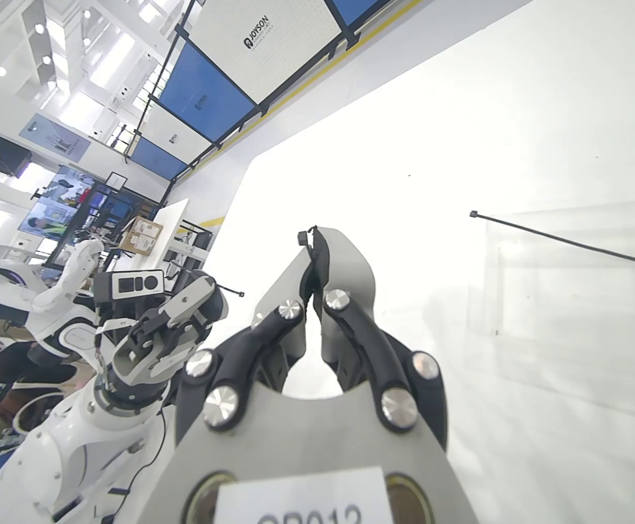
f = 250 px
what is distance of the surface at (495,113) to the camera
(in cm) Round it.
24

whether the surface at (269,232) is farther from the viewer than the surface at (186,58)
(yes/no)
no

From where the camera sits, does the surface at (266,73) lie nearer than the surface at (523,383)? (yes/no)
no

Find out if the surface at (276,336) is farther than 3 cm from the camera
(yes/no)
yes

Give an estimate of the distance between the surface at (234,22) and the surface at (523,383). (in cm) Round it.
303

